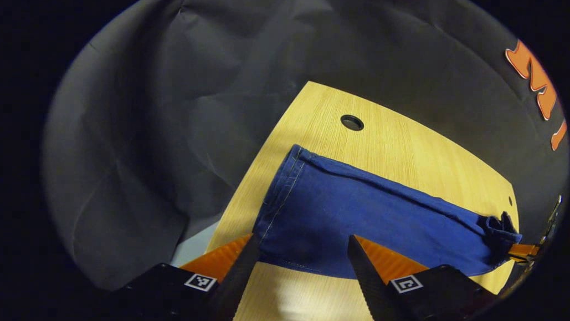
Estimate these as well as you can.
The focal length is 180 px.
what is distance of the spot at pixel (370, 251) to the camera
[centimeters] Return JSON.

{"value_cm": 9.9}

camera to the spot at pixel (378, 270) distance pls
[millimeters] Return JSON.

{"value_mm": 74}

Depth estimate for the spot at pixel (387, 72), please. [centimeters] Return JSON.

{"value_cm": 29.6}

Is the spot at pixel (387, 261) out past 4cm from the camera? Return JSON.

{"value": true}

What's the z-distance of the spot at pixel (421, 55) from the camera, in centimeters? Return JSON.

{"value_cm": 21.6}

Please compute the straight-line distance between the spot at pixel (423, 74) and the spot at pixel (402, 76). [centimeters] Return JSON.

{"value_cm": 5.2}

